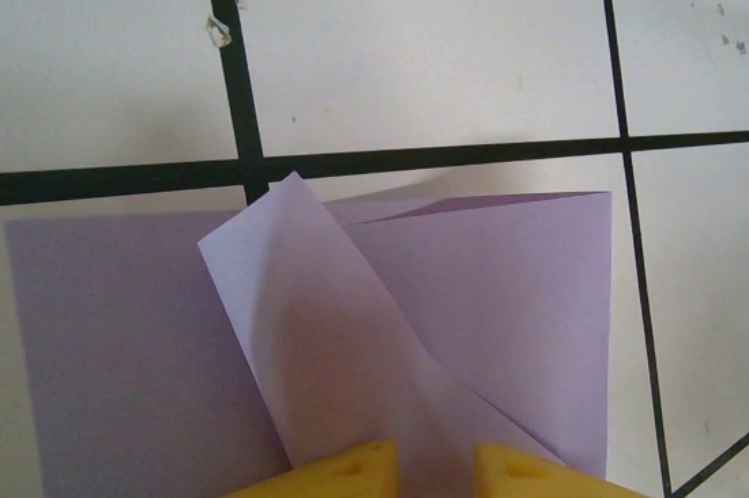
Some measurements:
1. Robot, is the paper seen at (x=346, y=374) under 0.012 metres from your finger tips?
no
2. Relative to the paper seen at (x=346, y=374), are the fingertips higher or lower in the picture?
lower
